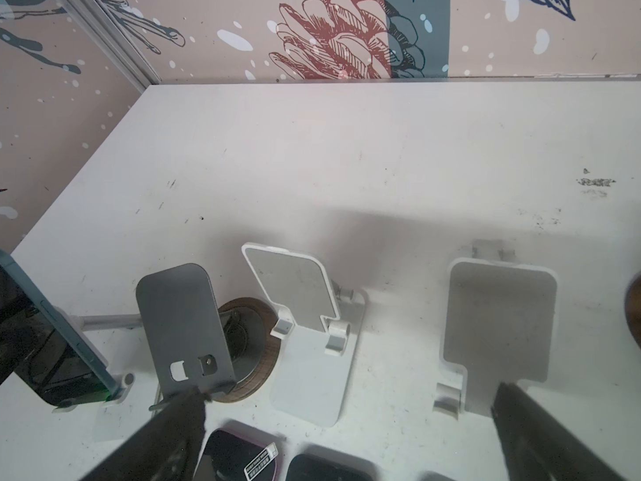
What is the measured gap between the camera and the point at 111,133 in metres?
0.608

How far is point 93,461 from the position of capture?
1.039 feet

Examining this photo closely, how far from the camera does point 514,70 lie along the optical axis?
37.3cm

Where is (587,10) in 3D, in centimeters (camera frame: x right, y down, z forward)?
(30.4, -24.5, 29.6)

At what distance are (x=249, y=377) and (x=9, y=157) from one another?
57.7 centimetres

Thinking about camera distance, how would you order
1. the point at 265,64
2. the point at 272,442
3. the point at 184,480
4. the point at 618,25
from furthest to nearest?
the point at 265,64 → the point at 618,25 → the point at 272,442 → the point at 184,480

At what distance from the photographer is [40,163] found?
58.7 cm

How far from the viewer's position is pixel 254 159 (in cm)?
44.2

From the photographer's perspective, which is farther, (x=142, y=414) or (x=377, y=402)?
(x=142, y=414)

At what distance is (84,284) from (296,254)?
1.268 ft

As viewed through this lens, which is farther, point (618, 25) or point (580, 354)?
point (618, 25)

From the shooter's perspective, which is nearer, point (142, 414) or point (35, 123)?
point (142, 414)

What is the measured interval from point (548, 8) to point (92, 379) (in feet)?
1.911

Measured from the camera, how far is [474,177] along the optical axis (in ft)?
1.018

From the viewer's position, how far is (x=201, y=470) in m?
0.268

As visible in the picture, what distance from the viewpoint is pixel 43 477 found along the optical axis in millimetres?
327

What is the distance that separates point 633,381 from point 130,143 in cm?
72.9

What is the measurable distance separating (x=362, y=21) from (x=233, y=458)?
50.7cm

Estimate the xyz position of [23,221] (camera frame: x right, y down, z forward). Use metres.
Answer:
(-0.515, -0.034, 0.582)

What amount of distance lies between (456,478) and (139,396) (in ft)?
0.986

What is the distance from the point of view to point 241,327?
1.018 feet

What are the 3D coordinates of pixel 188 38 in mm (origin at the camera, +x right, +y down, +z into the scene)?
(-241, -352, 569)

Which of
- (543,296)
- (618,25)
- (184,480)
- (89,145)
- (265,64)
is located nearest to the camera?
(184,480)
